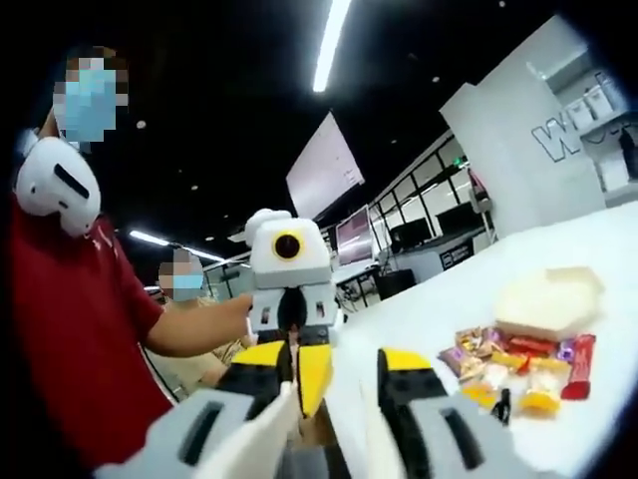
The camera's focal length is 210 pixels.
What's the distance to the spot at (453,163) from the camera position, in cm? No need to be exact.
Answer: 299 centimetres.
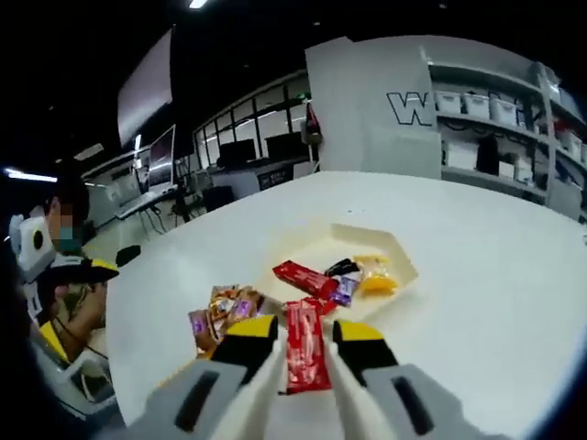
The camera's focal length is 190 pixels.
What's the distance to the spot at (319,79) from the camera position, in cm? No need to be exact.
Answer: 205 centimetres.
